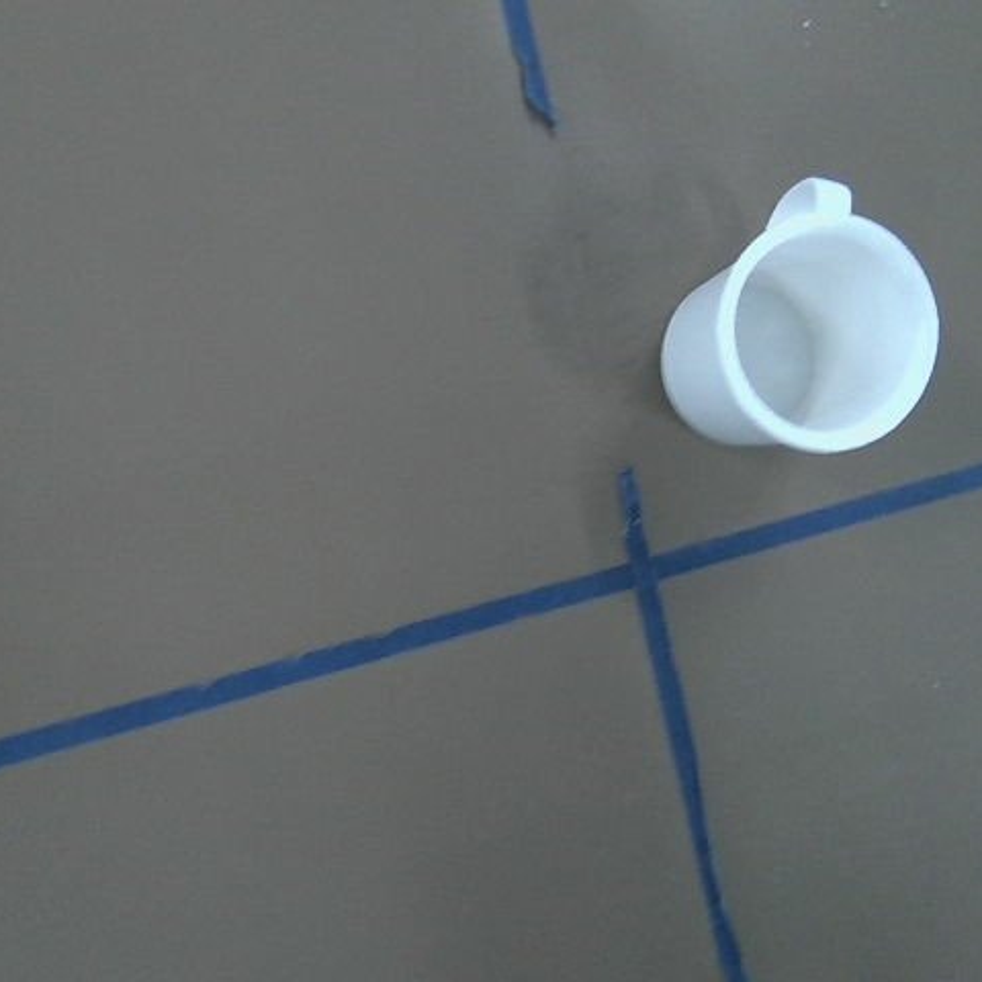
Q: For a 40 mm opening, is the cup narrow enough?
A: no
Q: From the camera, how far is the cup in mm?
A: Around 379 mm.
